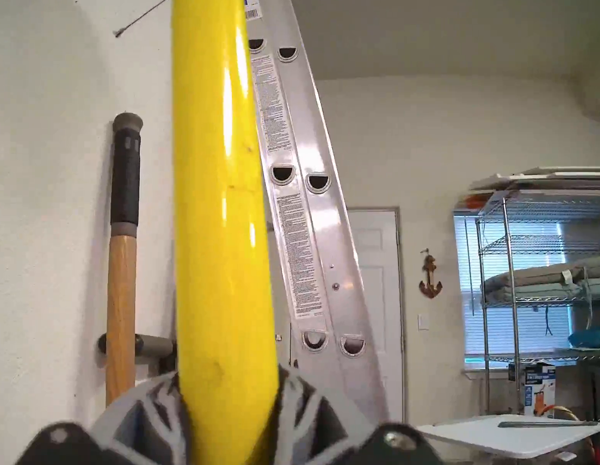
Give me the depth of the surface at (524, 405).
2.26m, roughly.

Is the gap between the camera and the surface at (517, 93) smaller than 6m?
yes

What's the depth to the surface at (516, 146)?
It's 3.28m away.

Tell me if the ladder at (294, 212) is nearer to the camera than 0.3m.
no

